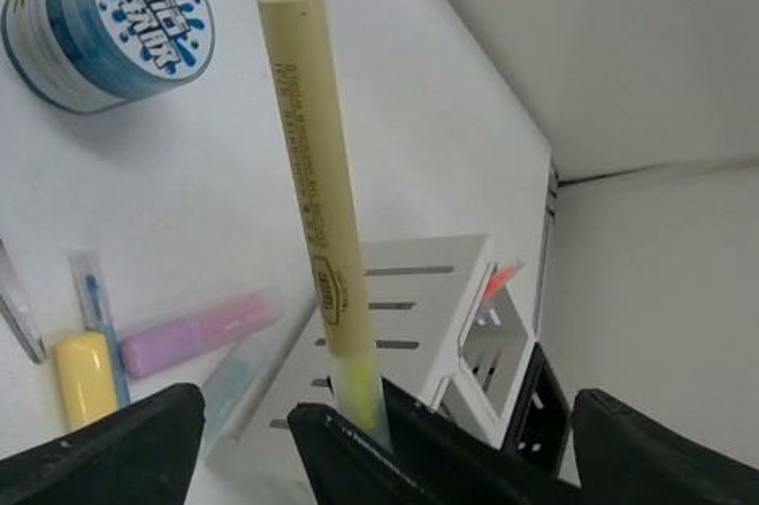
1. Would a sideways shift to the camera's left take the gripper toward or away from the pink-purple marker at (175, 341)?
Toward.
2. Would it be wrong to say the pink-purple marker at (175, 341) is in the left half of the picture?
No.
